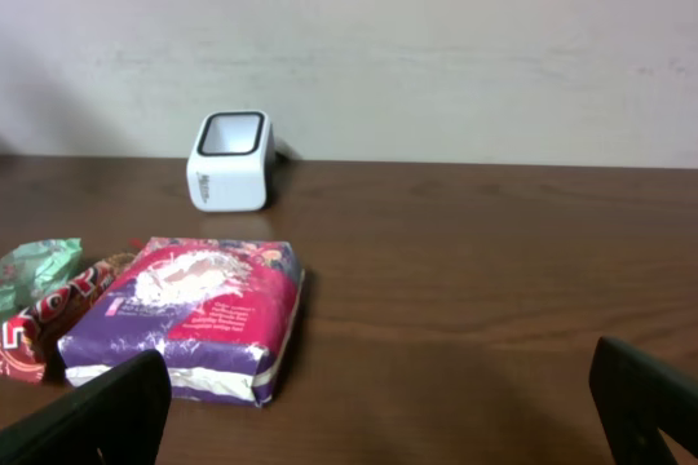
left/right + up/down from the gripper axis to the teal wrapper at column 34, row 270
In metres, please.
0.285 metres to the left, then 0.104 metres down
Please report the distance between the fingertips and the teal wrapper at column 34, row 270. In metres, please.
0.380 metres
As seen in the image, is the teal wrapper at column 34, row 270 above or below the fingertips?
above
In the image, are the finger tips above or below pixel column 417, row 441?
above
